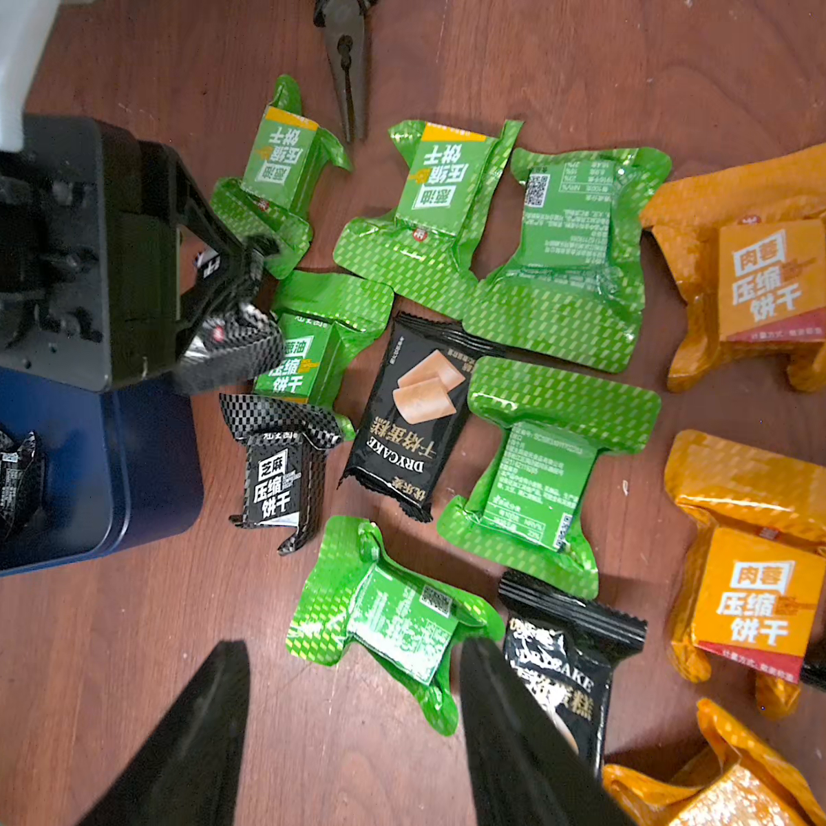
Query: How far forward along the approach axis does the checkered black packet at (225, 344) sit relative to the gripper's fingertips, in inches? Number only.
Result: 5.7
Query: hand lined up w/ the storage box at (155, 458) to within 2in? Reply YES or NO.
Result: NO
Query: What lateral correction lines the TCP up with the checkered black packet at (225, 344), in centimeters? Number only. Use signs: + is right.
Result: -6.7
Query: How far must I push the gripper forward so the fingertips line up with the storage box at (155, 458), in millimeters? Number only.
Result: 132
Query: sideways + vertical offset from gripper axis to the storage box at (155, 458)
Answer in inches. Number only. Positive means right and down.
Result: [-4.1, 1.4]
